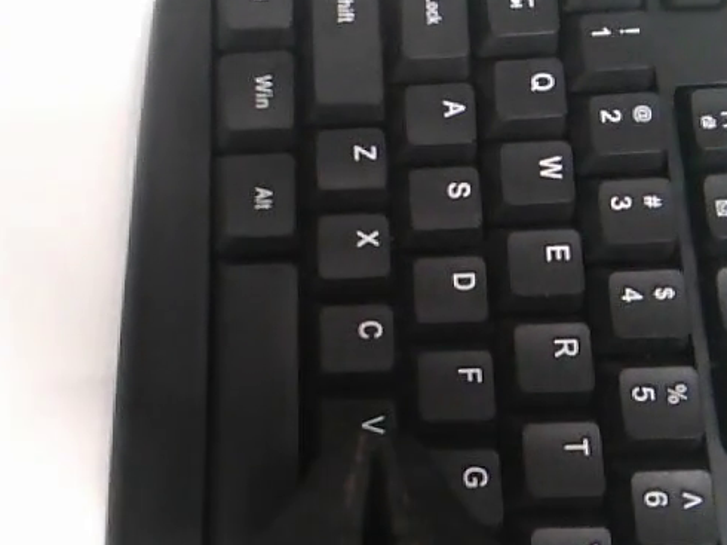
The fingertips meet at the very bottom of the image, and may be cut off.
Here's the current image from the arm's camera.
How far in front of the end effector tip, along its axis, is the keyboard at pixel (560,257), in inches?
Around 1.6 inches to go.

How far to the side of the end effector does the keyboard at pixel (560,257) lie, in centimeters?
Should be 3.8 centimeters right.

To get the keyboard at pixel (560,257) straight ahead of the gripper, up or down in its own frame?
It's up.

